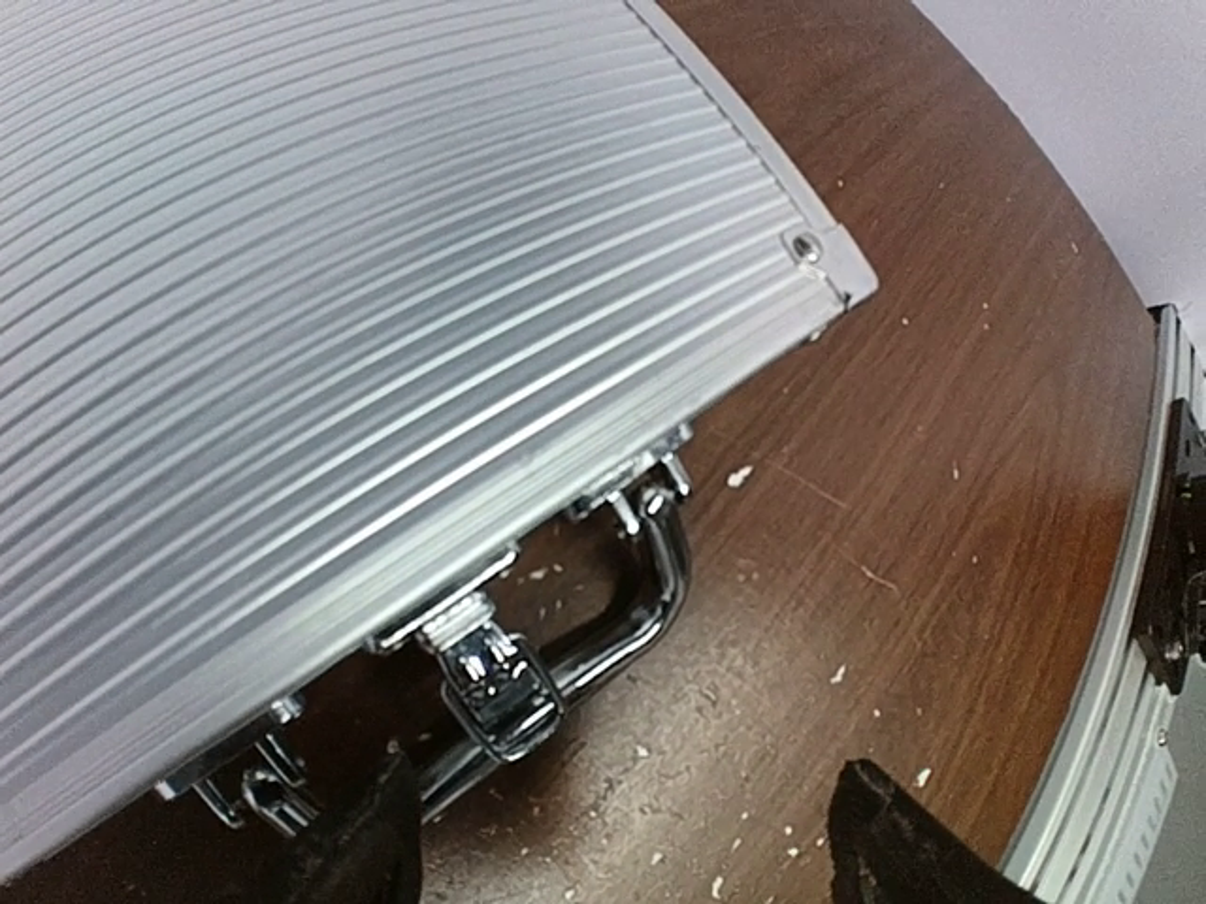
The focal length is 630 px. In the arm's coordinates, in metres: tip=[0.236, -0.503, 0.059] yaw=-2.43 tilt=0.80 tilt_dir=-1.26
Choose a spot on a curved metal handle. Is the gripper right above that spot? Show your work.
Curved metal handle: pixel (651, 575)
Where the gripper would land: (550, 756)
Gap right in the image ≈ 0.019 m
Gap up in the image ≈ 0.042 m
Image right, in the arm's axes = (cos(yaw), sin(yaw)) = (cos(-2.43), sin(-2.43)) = (-0.757, -0.653)
Image up, in the arm's axes = (-sin(yaw), cos(yaw)) = (0.653, -0.757)
Move = gap right × image right + gap up × image up = 0.019 × (-0.757, -0.653) + 0.042 × (0.653, -0.757) = (0.013, -0.044) m
New position = tip + move = (0.236, -0.503) + (0.013, -0.044) = (0.249, -0.547) m
Length of the move = √(0.013² + (-0.044)²) = 0.046 m
Lined up (within 0.02 m)? 0.046 ≥ 0.02, so no
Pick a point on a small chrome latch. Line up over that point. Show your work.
Small chrome latch: pixel (494, 688)
Where the gripper would land: (550, 756)
Gap right in the image ≈ -0.017 m
Gap up in the image ≈ 0.017 m
Image right, in the arm's axes = (cos(yaw), sin(yaw)) = (cos(-2.43), sin(-2.43)) = (-0.757, -0.653)
Image up, in the arm's axes = (-sin(yaw), cos(yaw)) = (0.653, -0.757)
Move = gap right × image right + gap up × image up = -0.017 × (-0.757, -0.653) + 0.017 × (0.653, -0.757) = (0.024, -0.002) m
New position = tip + move = (0.236, -0.503) + (0.024, -0.002) = (0.260, -0.505) m
Length of the move = √(0.024² + (-0.002)²) = 0.024 m
Lined up to begin with (within 0.02 m)? 0.024 ≥ 0.02, so no
